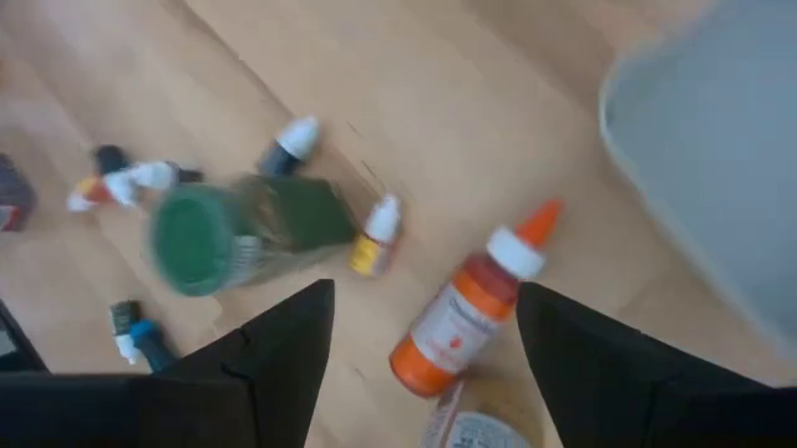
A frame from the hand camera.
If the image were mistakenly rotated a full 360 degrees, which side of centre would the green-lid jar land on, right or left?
left
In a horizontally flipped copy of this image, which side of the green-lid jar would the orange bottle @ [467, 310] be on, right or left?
left
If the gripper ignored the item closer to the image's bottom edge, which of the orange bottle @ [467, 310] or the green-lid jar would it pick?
the green-lid jar
